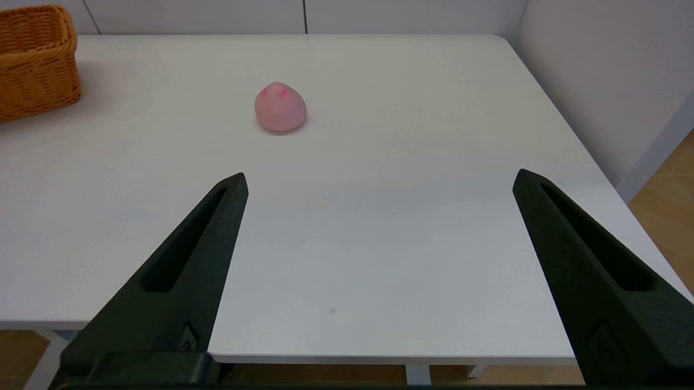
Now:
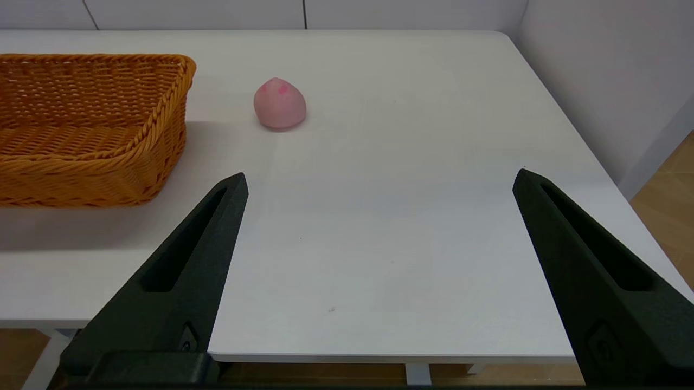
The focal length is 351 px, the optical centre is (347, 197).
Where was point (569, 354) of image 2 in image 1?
[569, 355]
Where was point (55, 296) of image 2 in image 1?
[55, 297]
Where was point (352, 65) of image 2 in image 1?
[352, 69]
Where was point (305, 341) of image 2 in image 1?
[305, 342]
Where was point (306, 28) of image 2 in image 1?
[306, 32]
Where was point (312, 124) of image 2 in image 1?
[313, 127]
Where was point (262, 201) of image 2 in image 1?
[262, 203]
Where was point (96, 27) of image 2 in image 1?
[98, 31]
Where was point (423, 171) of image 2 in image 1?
[423, 174]
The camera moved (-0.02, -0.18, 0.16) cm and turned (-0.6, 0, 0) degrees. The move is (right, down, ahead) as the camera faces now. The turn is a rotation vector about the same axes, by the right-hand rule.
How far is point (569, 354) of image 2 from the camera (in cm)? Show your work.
Match in image 1: (569, 355)
Lens distortion: small
Without the rotation = (569, 355) rotated by (0.6, 0, 0) degrees = (568, 351)
Shift in y = 351 - 354 = -3 px, too small to triangulate
Estimated depth ~ 24.4 cm
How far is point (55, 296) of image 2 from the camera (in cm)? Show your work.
Match in image 1: (55, 297)
Lens distortion: small
Without the rotation = (55, 297) rotated by (0.6, 0, 0) degrees = (56, 293)
Shift in y = 293 - 296 = -3 px, too small to triangulate
Estimated depth ~ 27.9 cm
